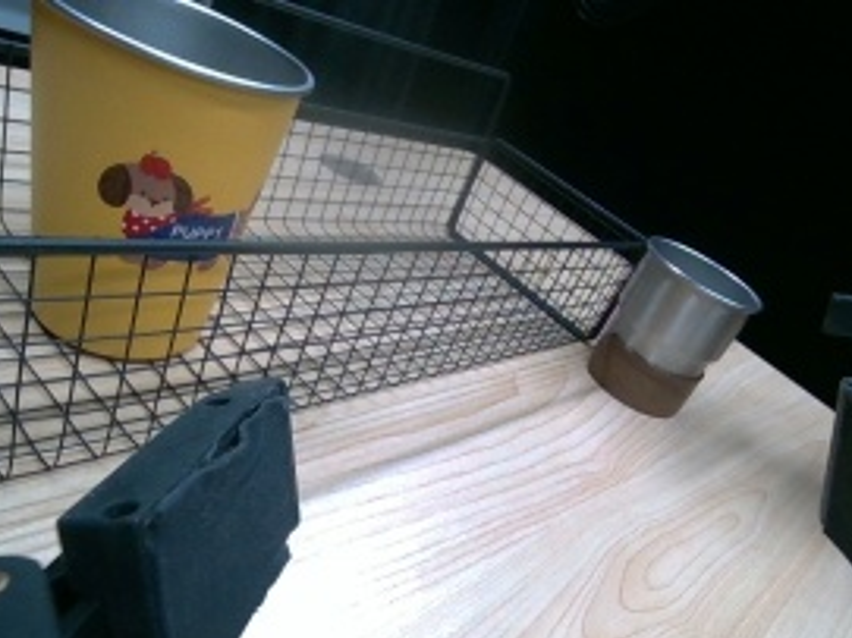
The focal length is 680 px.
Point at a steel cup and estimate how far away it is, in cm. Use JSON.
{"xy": [671, 328], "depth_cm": 38.4}
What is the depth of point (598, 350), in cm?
42.0
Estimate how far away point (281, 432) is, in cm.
8.8
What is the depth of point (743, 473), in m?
0.409
